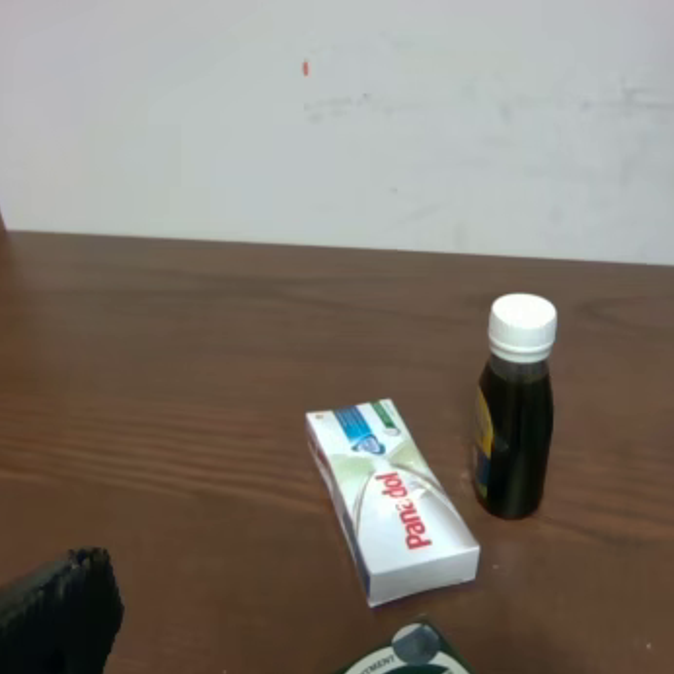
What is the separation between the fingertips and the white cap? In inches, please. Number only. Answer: 7.7
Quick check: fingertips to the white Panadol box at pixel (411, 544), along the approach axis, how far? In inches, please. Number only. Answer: 5.4
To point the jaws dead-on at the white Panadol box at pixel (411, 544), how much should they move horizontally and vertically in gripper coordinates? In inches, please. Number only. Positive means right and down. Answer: 0.2, 4.8
